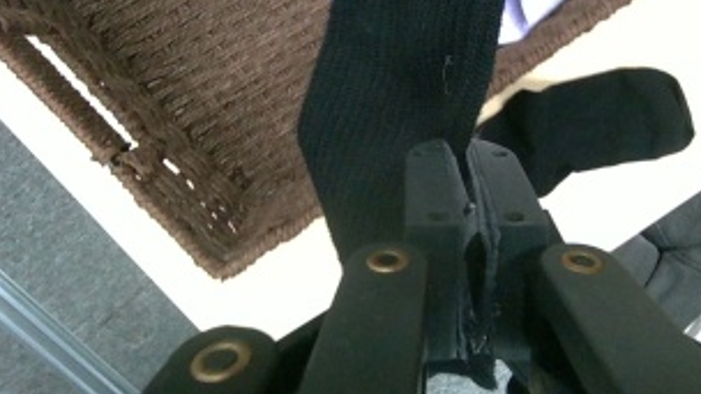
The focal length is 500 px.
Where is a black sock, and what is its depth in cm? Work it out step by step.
Location: (607, 120)
Opposite edges: (571, 82), (599, 168)
Span in pixels = sqrt((599 - 571)^2 + (168 - 82)^2) = 90 px
Physical span ≈ 7.7 cm
Depth = focal length * physical span / span in pixels = 500 * 7.7 / 90 = 42.8 cm
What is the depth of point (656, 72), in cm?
40.8
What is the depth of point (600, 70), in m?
0.403
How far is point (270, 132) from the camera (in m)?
0.377
